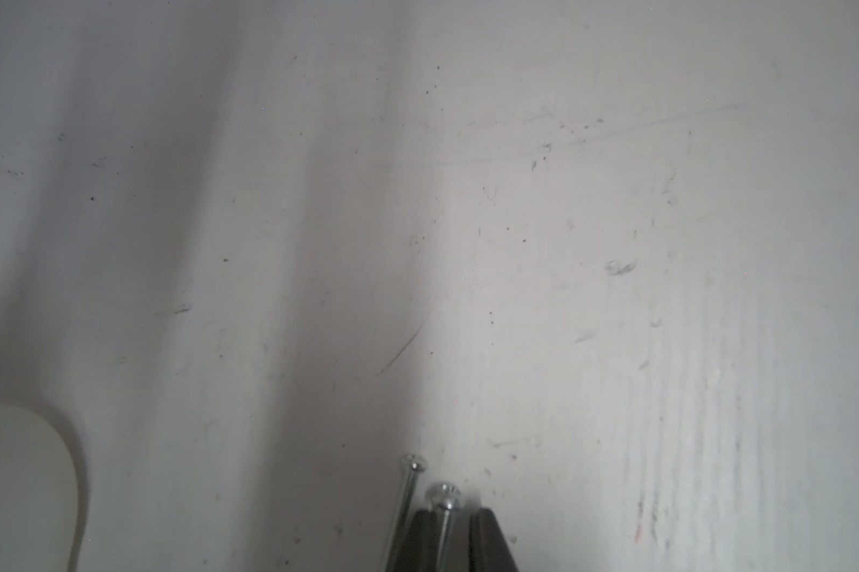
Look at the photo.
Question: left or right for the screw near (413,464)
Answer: left

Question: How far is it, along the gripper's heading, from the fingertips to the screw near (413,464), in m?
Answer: 0.014

